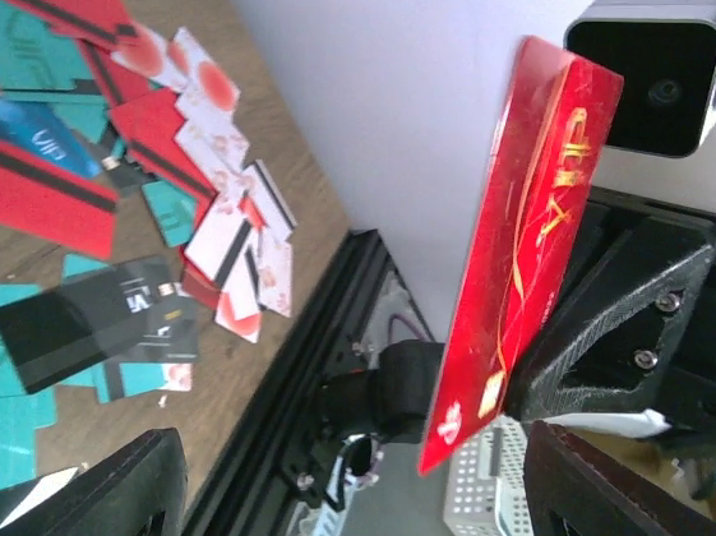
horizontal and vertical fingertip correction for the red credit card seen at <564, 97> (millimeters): right by 41 and up by 62
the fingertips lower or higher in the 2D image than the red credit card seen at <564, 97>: lower
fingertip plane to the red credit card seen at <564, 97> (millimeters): 30
